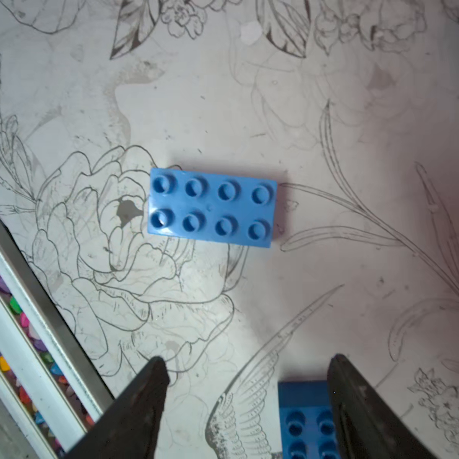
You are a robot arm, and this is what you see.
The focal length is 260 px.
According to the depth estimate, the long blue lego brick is 12.7 centimetres from the camera.
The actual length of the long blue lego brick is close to 6.3 centimetres.
